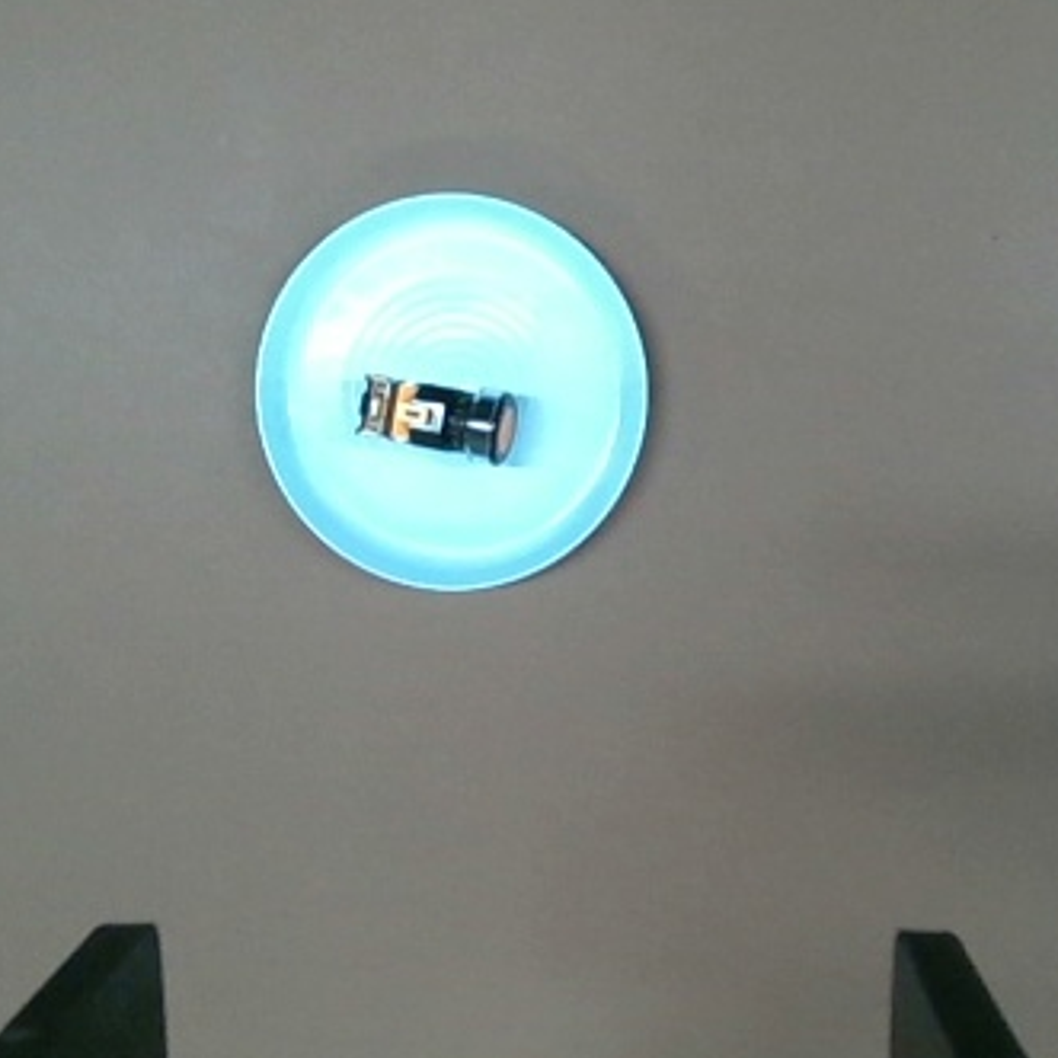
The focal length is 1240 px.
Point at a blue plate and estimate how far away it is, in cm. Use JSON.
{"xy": [461, 292], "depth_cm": 59.0}
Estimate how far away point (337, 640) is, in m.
0.62
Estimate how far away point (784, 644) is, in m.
0.60
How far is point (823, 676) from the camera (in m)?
0.60
